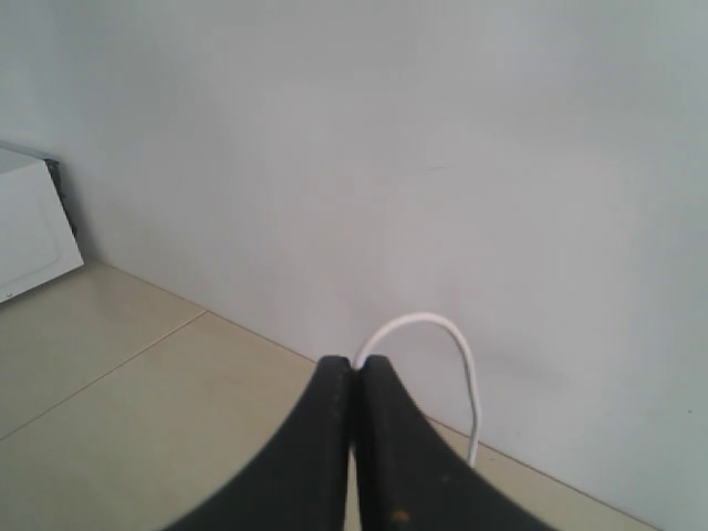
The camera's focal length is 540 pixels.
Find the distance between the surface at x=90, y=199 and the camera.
1.15 meters
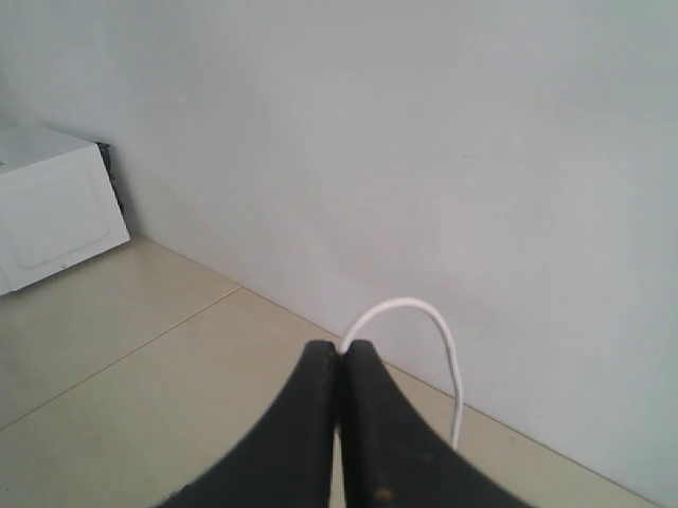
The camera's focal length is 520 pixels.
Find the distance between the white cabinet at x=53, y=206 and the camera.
1.13 meters
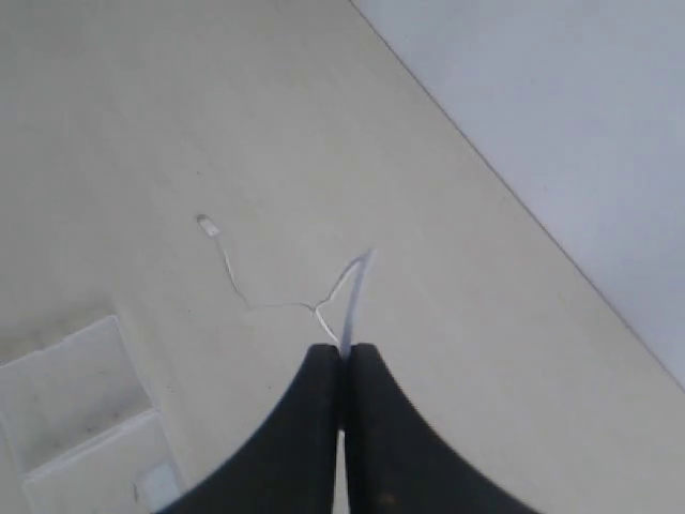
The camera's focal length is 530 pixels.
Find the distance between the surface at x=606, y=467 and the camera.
0.48 meters
